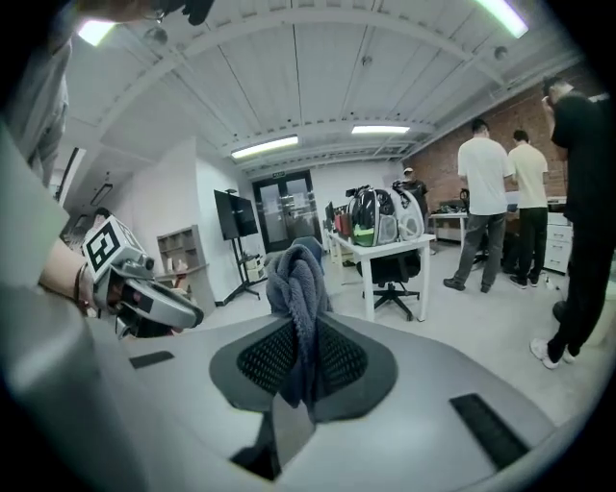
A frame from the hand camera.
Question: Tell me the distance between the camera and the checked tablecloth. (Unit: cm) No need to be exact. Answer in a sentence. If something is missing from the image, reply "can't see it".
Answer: can't see it

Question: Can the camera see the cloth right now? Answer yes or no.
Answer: yes

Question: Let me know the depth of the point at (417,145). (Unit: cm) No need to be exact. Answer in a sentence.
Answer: The point at (417,145) appears at a camera distance of 307 cm.

